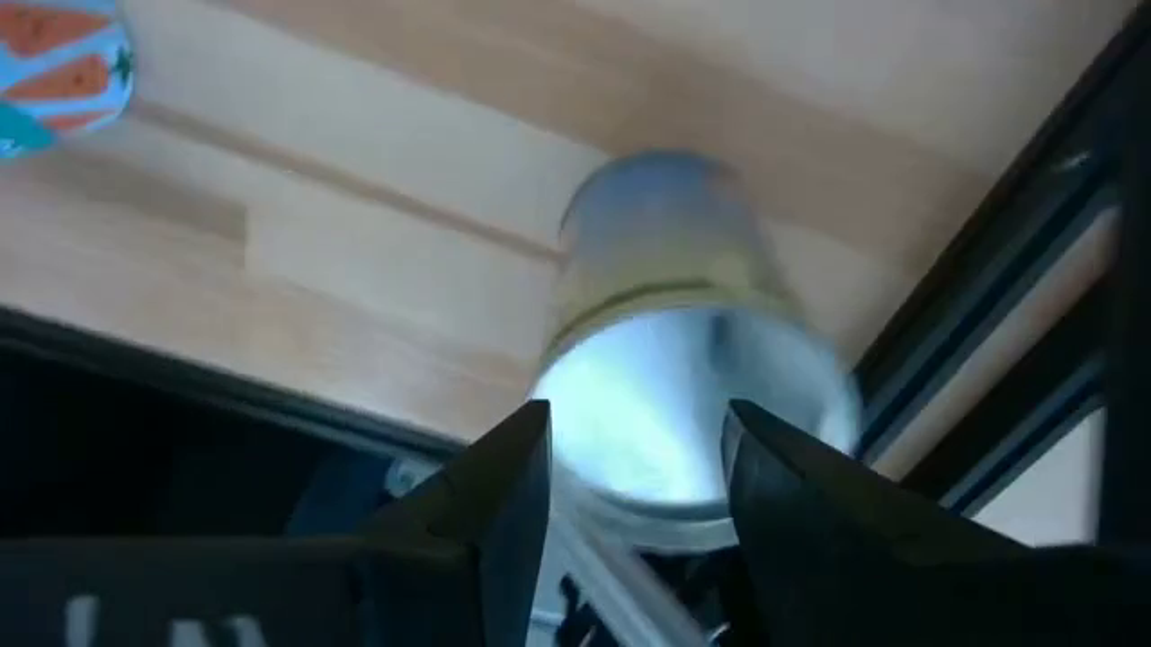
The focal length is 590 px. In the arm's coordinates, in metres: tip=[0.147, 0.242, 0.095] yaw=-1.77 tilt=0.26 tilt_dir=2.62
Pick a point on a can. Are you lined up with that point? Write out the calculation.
Can: pixel (680, 335)
Spot straight below the gripper: (637, 386)
Error right in the picture ~ 0.008 m
Error up in the picture ~ 0.011 m
Picture right, in the arm's axes = (cos(yaw), sin(yaw)) = (cos(-1.77), sin(-1.77)) = (-0.198, -0.980)
Picture up, in the arm's axes = (-sin(yaw), cos(yaw)) = (0.980, -0.198)
Move = error right * picture right + error up * picture up = 0.008 * (-0.198, -0.980) + 0.011 * (0.980, -0.198) = (0.009, -0.010) m
Goal = tip + move = (0.147, 0.242) + (0.009, -0.010) = (0.156, 0.232) m
Distance to move = sqrt(0.009**2 + (-0.010)**2) = 0.013 m
Lined up (within 0.02 m)? 0.013 < 0.02, so yes
